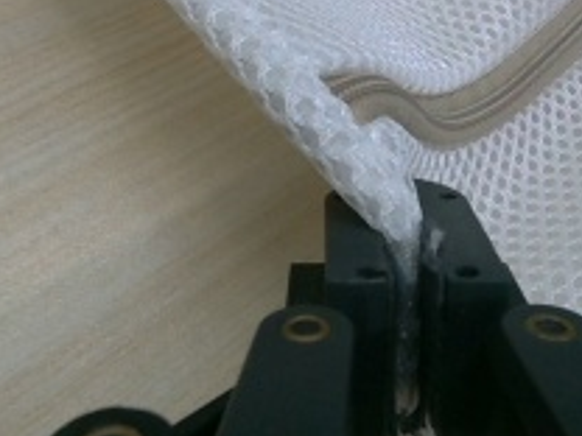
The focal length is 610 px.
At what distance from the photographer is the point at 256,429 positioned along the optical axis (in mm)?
57

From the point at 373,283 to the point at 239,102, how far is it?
83 mm

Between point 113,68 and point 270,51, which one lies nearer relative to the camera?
point 270,51

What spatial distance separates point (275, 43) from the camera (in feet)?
0.30

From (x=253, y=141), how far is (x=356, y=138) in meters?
0.06

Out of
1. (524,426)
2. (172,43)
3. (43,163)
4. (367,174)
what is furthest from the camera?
(172,43)

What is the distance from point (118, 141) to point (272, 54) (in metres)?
0.06

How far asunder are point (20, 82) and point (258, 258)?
0.209ft

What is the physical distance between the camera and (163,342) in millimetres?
122

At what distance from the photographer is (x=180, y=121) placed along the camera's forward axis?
142 millimetres

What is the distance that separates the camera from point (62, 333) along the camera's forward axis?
0.385 feet

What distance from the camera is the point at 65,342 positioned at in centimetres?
11.7

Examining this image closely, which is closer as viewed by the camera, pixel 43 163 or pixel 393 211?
pixel 393 211

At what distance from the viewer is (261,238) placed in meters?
0.14

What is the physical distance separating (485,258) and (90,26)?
10.9 cm

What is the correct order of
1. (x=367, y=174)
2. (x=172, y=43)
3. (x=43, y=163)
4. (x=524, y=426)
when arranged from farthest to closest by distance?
(x=172, y=43), (x=43, y=163), (x=367, y=174), (x=524, y=426)

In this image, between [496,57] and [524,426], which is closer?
[524,426]

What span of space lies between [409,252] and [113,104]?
0.267 feet

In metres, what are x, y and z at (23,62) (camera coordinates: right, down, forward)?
(-0.058, -0.034, 0.135)

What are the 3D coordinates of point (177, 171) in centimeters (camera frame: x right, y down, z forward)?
(-2.5, -1.0, 13.7)

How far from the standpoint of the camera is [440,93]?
5.48 inches

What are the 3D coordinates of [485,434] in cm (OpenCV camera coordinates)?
(2.5, 2.8, 7.8)

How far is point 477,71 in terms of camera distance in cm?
15.3
